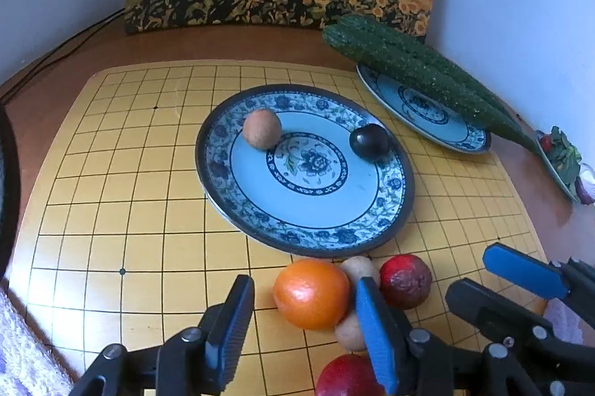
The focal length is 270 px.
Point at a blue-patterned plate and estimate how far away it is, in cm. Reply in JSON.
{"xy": [242, 180], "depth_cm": 16.2}
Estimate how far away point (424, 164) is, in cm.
22.0
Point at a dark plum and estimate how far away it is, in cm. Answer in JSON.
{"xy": [368, 140], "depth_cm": 18.0}
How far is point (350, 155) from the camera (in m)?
0.196
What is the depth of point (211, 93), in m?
0.206
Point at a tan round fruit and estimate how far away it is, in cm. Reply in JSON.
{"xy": [262, 128], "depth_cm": 16.3}
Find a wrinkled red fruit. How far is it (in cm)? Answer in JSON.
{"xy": [405, 281], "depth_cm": 12.7}
